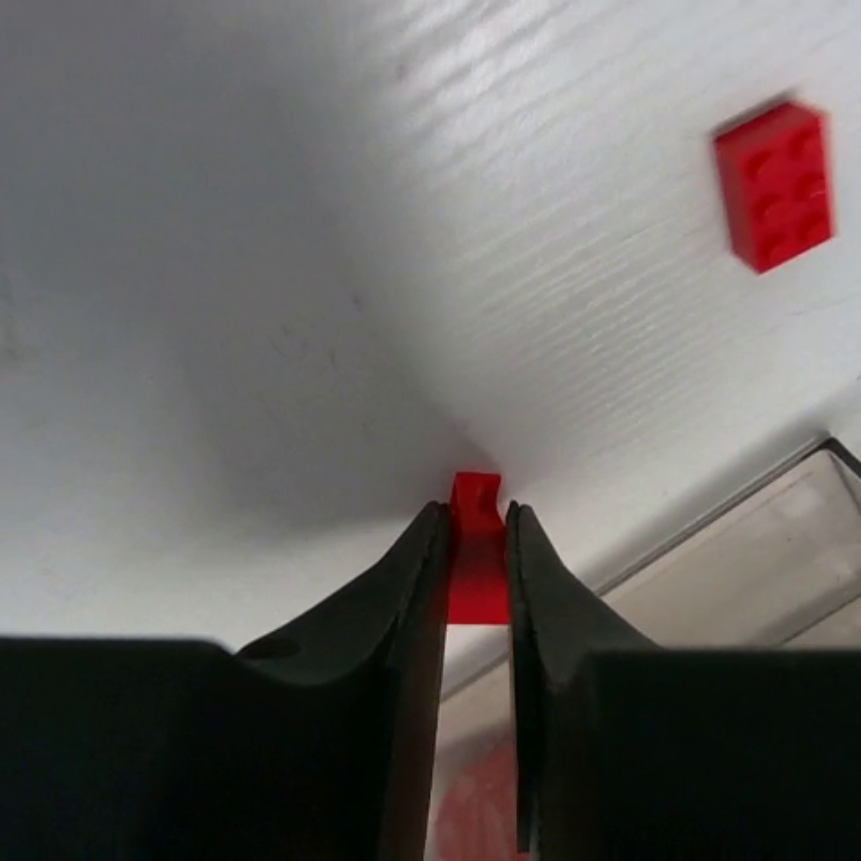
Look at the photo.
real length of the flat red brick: 1 in.
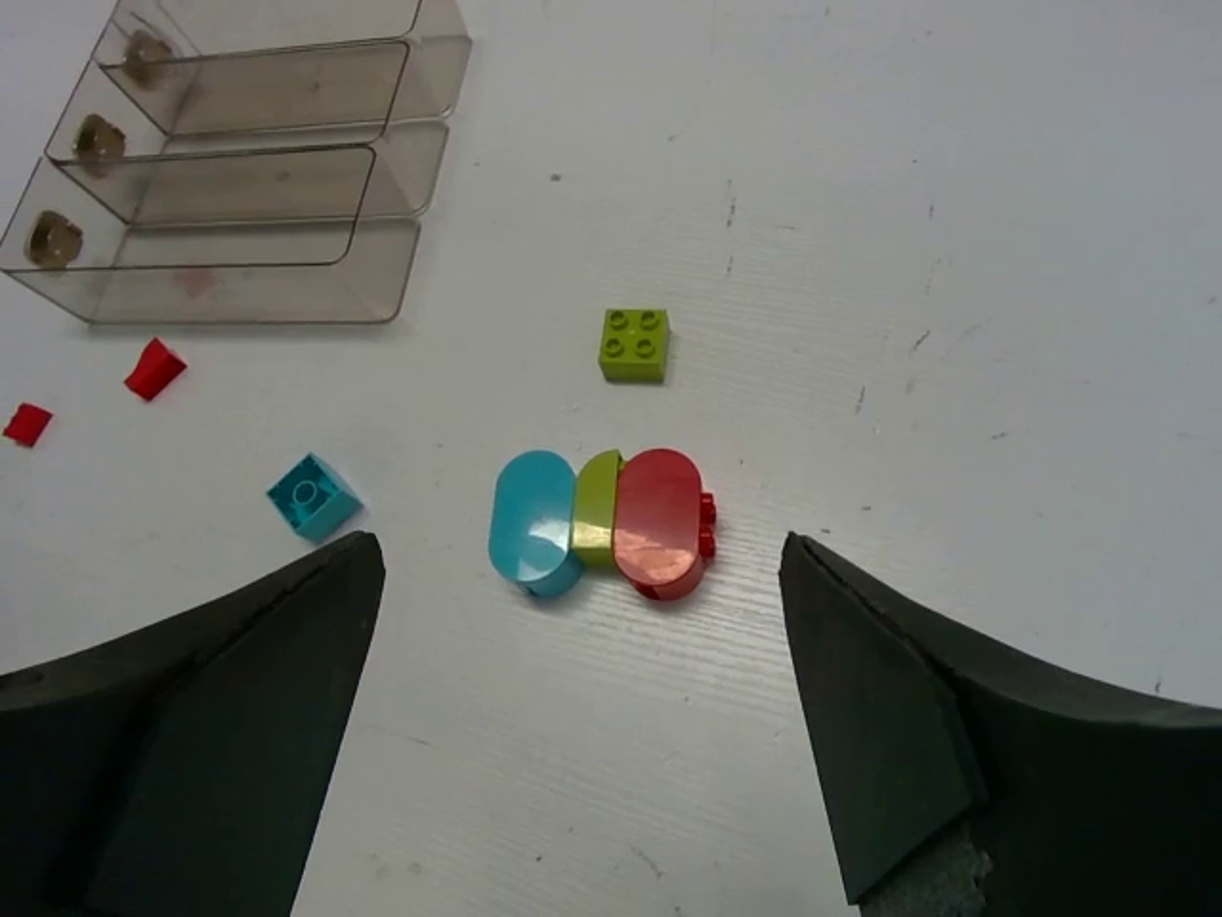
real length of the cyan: 3 in.
